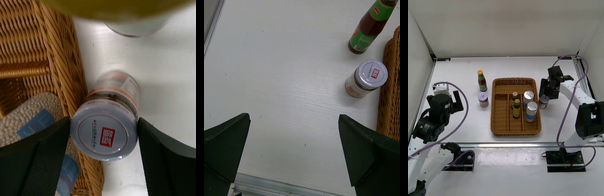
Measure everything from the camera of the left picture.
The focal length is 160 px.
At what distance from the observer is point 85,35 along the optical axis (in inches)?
7.76

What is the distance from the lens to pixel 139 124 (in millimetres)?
130

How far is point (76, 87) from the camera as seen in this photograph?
0.585 ft

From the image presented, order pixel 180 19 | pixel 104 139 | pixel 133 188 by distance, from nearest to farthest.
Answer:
pixel 104 139, pixel 180 19, pixel 133 188

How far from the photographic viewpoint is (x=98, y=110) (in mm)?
132

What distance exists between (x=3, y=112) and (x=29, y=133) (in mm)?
68

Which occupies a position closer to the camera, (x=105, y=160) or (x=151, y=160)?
(x=151, y=160)

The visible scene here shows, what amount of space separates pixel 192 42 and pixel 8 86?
0.758 ft

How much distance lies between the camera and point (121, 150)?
14.2cm

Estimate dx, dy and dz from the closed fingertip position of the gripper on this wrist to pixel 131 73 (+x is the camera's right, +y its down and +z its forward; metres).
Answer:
(0.038, -0.050, 0.056)

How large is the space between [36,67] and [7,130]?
65 millimetres

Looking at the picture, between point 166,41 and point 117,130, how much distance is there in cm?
12.0

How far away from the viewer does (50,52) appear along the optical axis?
150 mm

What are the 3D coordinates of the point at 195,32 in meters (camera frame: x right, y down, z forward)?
(0.106, -0.073, 0.167)

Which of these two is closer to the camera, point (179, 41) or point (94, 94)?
point (94, 94)

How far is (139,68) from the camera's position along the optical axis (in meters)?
0.20

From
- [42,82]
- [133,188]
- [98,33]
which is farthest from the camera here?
[133,188]

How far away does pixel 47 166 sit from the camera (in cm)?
9.7

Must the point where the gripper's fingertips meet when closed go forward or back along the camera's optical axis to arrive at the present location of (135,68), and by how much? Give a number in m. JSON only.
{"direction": "forward", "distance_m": 0.052}

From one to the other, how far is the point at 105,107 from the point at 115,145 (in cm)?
3.7

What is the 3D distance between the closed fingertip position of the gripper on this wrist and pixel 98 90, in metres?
0.03

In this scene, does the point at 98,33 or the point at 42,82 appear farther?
the point at 42,82

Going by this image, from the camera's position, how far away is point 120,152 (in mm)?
143

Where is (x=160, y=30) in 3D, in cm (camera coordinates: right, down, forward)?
(7.1, -7.6, 17.5)

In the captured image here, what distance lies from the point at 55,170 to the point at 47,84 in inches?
5.76

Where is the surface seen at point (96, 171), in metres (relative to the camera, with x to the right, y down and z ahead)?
(-0.001, 0.114, 0.245)

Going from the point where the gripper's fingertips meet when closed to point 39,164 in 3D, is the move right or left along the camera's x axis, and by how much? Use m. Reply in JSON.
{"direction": "left", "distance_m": 0.037}
